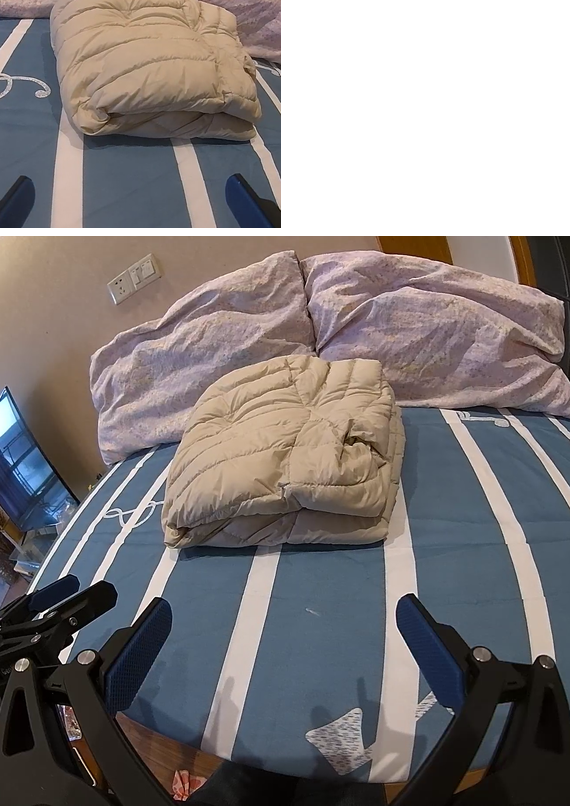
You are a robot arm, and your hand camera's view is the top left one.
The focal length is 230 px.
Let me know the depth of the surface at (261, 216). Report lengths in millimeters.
75mm from the camera.
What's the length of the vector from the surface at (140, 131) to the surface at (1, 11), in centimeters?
My estimate is 40.7cm.
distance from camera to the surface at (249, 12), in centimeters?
It's 48.9cm away.
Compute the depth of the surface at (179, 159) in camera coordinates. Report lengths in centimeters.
It's about 25.1cm away.
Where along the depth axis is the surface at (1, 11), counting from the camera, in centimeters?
39.6cm.
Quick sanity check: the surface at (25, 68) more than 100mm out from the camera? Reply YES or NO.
YES
